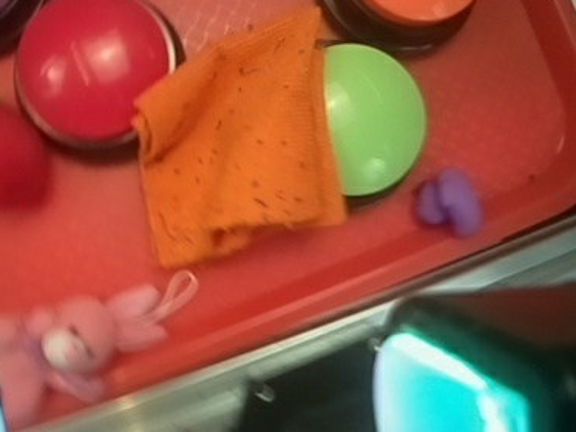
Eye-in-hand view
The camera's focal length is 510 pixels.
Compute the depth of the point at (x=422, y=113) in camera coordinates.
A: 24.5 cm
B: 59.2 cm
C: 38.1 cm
A: 24.5 cm
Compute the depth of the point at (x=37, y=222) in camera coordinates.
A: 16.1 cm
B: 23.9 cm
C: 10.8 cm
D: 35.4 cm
B: 23.9 cm
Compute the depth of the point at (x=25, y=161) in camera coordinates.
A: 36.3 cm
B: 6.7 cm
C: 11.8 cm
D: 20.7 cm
D: 20.7 cm
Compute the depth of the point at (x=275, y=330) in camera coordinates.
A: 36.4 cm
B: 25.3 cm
B: 25.3 cm
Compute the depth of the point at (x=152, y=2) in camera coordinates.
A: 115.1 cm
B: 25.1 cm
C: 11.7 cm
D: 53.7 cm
B: 25.1 cm
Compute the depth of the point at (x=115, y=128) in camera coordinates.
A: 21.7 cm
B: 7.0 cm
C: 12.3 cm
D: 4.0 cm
A: 21.7 cm
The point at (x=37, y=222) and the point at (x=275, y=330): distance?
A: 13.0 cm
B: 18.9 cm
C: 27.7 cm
A: 13.0 cm
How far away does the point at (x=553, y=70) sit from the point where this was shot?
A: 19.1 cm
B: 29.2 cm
B: 29.2 cm
